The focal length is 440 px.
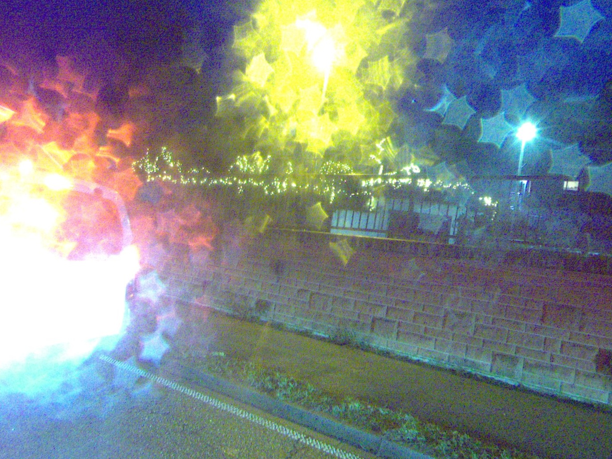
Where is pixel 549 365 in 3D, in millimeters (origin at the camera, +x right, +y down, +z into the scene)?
(3089, 1667, 5687)

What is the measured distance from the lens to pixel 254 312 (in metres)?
7.87

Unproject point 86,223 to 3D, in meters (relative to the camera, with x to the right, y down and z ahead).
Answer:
(-1.87, -0.05, 3.62)

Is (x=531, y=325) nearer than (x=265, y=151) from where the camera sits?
Yes

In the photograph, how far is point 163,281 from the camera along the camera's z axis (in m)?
9.06

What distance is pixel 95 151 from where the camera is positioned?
114 ft

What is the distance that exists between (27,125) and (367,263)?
5.11m

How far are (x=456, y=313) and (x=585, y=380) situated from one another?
163 cm

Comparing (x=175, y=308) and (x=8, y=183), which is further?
(x=175, y=308)

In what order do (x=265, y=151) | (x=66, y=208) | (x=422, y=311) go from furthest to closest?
1. (x=265, y=151)
2. (x=422, y=311)
3. (x=66, y=208)

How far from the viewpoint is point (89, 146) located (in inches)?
1355

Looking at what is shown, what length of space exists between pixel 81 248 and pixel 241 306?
471cm

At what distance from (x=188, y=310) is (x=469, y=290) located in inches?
203

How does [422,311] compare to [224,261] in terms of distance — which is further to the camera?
[224,261]

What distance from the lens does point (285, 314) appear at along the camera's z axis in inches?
298

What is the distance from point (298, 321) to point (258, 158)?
1451 centimetres

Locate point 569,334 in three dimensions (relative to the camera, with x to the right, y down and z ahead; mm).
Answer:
(3284, 1273, 5621)

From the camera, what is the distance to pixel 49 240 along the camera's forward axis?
10.7 ft

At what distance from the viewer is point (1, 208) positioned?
3.03 metres

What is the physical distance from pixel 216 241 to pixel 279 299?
1.83 m

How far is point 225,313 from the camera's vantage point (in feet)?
26.4

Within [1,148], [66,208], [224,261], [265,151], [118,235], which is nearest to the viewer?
[1,148]

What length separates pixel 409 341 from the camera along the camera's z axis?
21.3 ft
